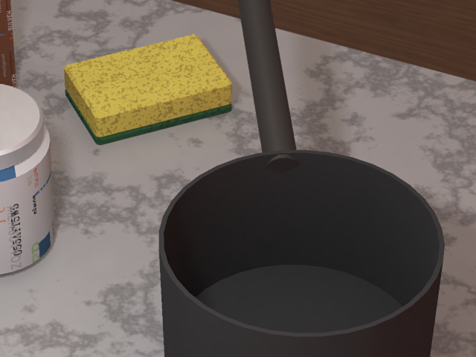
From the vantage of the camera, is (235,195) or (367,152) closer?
(235,195)

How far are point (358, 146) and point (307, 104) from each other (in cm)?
5.9

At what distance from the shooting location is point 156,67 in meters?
1.445

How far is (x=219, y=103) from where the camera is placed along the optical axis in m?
1.439

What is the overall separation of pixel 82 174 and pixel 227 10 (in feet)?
5.162

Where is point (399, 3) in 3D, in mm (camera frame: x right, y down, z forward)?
(238, -258, 2964)

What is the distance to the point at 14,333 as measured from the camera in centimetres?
126.7

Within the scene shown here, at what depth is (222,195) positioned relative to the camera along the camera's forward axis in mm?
1261

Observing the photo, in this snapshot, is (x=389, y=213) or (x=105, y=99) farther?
(x=105, y=99)

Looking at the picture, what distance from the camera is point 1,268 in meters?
1.298

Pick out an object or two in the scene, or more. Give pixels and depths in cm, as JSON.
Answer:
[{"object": "pot", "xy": [296, 245], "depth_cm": 130.5}]

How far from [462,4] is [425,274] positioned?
176.6 centimetres

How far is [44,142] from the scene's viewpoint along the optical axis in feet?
4.206

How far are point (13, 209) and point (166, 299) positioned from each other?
0.138 m

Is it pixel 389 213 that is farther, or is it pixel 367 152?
pixel 367 152

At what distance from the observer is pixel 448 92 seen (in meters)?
1.471

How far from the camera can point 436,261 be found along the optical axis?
120.7 cm

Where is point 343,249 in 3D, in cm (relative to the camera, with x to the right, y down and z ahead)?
(6.8, 4.6, 129.9)
